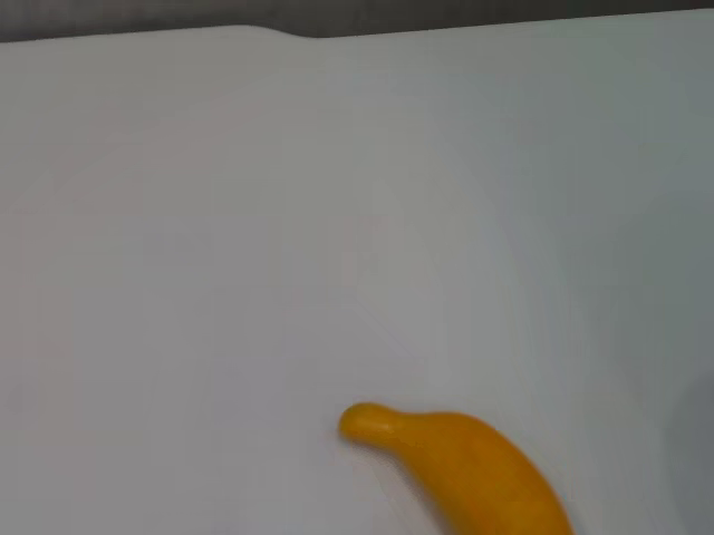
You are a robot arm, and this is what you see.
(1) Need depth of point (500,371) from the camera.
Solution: 30.6 cm
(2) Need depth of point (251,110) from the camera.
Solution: 43.5 cm
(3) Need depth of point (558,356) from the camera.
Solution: 31.2 cm
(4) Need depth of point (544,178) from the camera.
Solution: 39.6 cm
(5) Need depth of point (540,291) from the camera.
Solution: 33.8 cm
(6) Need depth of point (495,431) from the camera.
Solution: 27.5 cm
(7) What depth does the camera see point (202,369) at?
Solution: 30.5 cm
